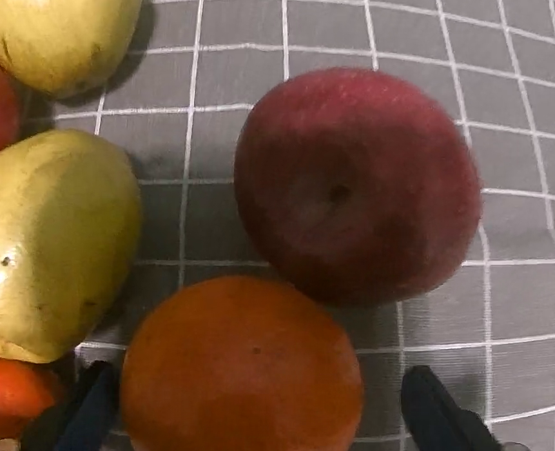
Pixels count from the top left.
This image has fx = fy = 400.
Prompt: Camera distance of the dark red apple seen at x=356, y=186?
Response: About 9.6 centimetres

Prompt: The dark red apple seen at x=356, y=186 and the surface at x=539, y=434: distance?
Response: About 13.8 centimetres

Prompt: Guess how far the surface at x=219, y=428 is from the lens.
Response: About 7.7 centimetres

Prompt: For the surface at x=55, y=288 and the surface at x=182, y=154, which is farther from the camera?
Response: The surface at x=182, y=154

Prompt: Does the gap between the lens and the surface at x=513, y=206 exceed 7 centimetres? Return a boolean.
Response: True

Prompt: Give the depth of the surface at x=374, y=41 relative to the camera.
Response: About 17.0 centimetres

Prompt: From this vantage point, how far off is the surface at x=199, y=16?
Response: About 16.9 centimetres

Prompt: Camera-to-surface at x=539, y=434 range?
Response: About 12.6 centimetres

